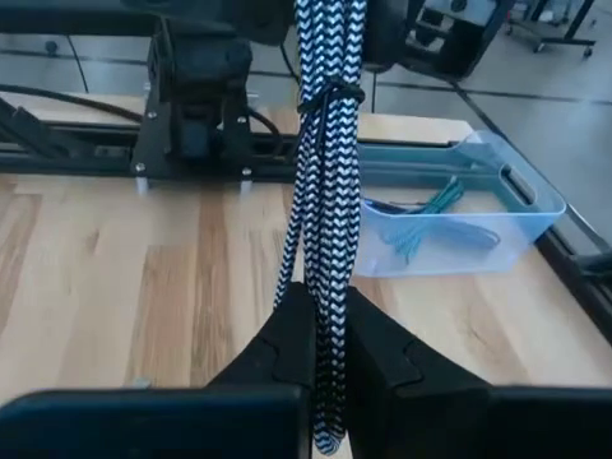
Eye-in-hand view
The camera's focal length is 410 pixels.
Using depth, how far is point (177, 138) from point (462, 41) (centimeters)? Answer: Approximately 30.5 cm
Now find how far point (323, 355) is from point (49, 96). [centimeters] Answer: Approximately 56.1 cm
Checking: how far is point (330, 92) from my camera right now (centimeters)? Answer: Approximately 8.7 cm
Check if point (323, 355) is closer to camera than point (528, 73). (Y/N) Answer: Y
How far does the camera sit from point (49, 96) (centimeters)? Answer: Approximately 49.9 cm
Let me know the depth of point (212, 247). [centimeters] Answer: Approximately 37.4 cm
